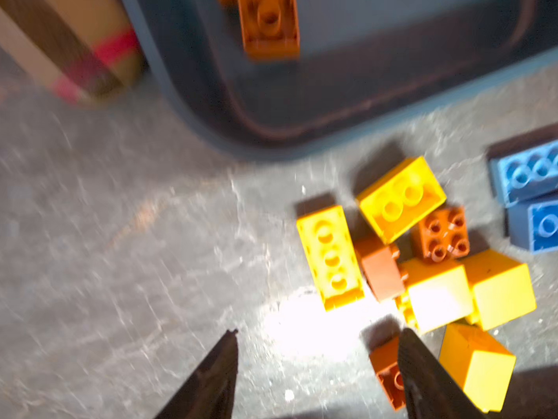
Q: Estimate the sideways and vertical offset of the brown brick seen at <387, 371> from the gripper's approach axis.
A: Move 4.9cm right and 9.8cm down.
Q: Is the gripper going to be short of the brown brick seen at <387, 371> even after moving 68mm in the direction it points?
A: no
